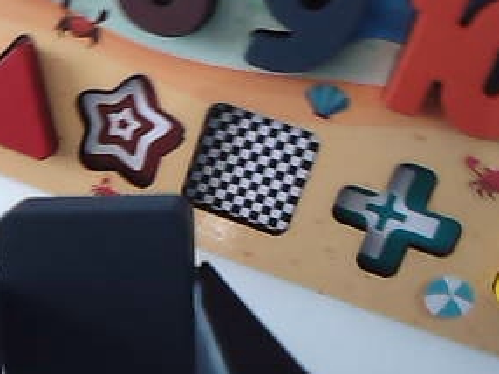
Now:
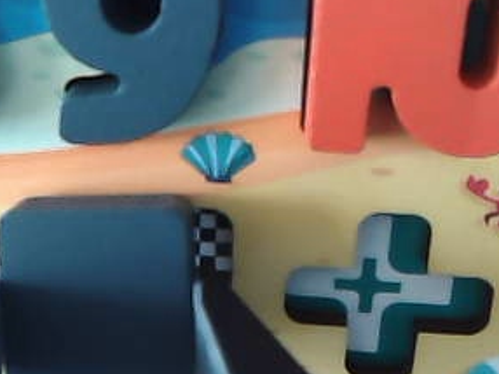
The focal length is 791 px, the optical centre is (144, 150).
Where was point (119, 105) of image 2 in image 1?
[284, 51]
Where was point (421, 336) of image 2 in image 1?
[409, 251]
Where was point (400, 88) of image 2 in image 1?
[448, 86]
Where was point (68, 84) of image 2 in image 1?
[256, 31]
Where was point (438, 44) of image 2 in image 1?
[477, 66]
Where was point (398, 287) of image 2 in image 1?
[404, 218]
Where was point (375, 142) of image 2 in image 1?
[423, 114]
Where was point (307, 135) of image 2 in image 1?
[386, 99]
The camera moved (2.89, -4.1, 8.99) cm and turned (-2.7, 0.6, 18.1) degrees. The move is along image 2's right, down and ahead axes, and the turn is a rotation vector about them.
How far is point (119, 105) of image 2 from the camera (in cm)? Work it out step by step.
Same point in image 1: (284, 51)
Lens distortion: small
Without the rotation = (284, 51) rotated by (2.7, -0.6, -18.1) degrees = (233, -24)
Shift in y = -24 - 105 = -129 px
Pixels from centre = -24 - 150 = -174 px
Depth = (focal length * move down - pixels from centre * move ahead) / shift = (791 * (-4.1) - (-174) * 8.99) / (-129) = (-3243.1 - (-1564.26)) / (-129) = -1678.84 / (-129) = 13.0 cm
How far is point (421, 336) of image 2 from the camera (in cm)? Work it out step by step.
Same point in image 1: (409, 251)
Lens distortion: small
Without the rotation = (409, 251) rotated by (2.7, -0.6, -18.1) degrees = (412, 128)
Shift in y = 128 - 336 = -208 px
Pixels from centre = 128 - 150 = -22 px
Depth = (focal length * move down - pixels from centre * move ahead) / shift = (791 * (-4.1) - (-22) * 8.99) / (-208) = (-3243.1 - (-197.78)) / (-208) = -3045.32 / (-208) = 14.6 cm
